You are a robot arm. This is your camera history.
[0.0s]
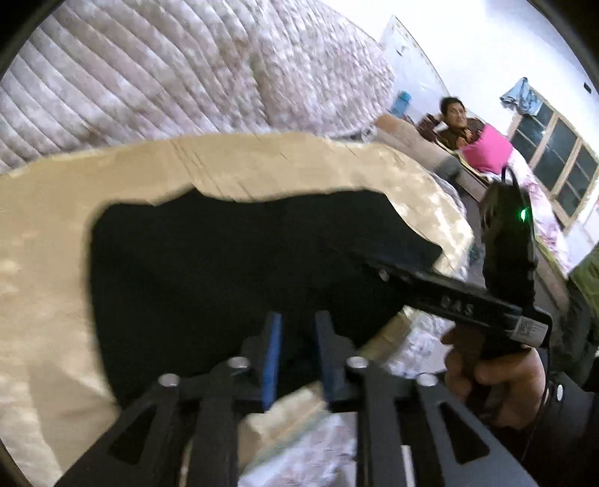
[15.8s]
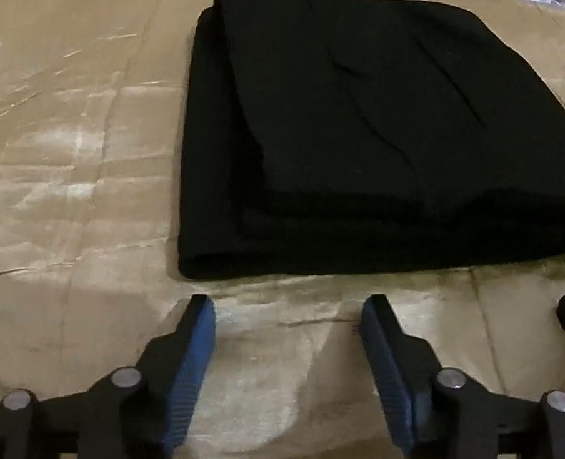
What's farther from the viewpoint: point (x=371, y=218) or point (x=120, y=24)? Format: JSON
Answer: {"answer": "point (x=120, y=24)"}
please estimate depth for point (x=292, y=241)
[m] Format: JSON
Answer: {"answer_m": 0.12}
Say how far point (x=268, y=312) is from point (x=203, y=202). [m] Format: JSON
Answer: {"answer_m": 0.04}
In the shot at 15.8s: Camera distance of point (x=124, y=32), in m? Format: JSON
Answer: {"answer_m": 0.22}
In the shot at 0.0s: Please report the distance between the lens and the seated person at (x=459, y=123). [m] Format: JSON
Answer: {"answer_m": 0.95}
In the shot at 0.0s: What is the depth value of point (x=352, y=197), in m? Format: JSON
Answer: {"answer_m": 0.32}
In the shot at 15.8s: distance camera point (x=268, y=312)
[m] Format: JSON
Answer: {"answer_m": 0.12}
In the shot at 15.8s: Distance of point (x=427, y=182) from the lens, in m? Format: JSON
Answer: {"answer_m": 0.12}
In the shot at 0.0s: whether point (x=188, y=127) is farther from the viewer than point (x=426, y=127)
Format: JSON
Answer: {"answer": false}
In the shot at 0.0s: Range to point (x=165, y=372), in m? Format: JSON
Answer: {"answer_m": 0.12}
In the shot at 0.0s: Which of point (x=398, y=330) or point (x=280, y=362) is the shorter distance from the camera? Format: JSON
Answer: {"answer": "point (x=280, y=362)"}
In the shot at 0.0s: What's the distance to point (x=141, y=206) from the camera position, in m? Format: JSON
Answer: {"answer_m": 0.20}
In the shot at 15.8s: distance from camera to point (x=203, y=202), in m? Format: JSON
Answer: {"answer_m": 0.13}
